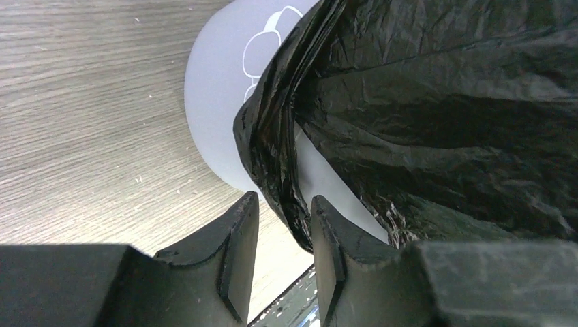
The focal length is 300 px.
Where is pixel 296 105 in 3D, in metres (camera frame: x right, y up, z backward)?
(0.003, 0.026, -0.130)

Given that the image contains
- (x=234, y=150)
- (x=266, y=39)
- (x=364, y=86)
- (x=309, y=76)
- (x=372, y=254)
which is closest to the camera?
(x=372, y=254)

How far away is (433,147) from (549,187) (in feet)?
0.094

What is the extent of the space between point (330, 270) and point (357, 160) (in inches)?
1.74

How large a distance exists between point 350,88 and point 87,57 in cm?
17.8

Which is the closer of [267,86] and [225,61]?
[267,86]

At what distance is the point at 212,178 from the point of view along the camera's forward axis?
10.46 inches

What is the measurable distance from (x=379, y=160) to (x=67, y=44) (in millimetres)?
199

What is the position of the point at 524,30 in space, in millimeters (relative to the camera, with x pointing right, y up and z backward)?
(54, 31, -67)

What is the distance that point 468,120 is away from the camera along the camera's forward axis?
7.8 centimetres

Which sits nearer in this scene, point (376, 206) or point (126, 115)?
point (376, 206)

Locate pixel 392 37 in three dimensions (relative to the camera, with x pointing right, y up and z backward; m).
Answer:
(0.034, 0.042, -0.095)

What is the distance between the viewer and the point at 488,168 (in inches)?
3.08

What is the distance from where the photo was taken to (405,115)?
92mm

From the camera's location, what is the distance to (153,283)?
0.042 m

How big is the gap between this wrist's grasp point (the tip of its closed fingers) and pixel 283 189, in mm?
7

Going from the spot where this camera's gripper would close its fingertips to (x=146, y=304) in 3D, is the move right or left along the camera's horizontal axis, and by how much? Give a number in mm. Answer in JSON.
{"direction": "left", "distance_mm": 17}

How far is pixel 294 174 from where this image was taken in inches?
5.81

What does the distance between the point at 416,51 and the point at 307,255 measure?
32.8 cm

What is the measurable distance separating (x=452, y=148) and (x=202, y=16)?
0.750 feet

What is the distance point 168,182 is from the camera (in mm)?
236

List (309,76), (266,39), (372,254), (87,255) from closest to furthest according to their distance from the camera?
1. (87,255)
2. (372,254)
3. (309,76)
4. (266,39)

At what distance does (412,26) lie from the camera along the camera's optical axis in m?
0.090

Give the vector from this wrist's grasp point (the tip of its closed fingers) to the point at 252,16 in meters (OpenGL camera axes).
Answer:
(-0.017, 0.100, -0.011)

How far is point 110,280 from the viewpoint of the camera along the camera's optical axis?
0.032 m

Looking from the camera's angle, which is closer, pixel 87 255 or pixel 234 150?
pixel 87 255

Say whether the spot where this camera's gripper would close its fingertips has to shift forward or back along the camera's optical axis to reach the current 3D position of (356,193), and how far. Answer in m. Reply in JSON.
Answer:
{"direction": "back", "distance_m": 0.031}
